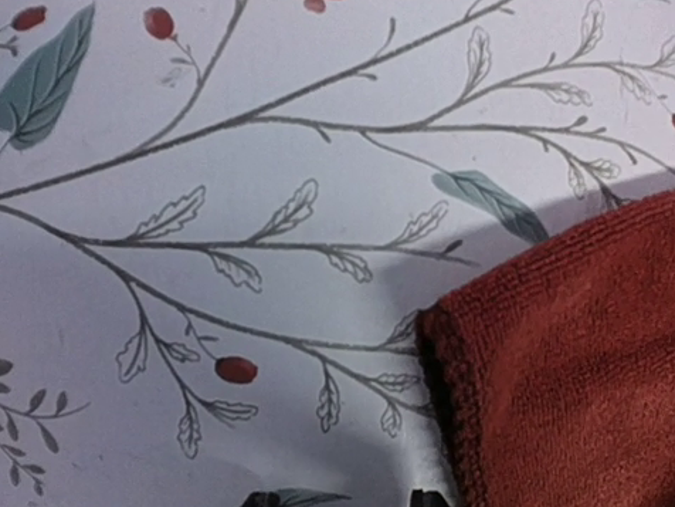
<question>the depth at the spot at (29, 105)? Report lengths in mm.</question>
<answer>Roughly 83 millimetres.</answer>
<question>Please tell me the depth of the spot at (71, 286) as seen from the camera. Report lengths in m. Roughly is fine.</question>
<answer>Roughly 0.09 metres.</answer>
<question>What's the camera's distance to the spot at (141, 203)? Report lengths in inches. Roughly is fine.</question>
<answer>Roughly 3 inches.</answer>
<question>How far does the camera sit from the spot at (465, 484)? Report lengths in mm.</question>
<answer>Roughly 92 millimetres.</answer>
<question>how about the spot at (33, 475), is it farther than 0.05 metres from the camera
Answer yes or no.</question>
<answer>Yes.</answer>
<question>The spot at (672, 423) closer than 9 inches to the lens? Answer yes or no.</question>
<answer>Yes.</answer>
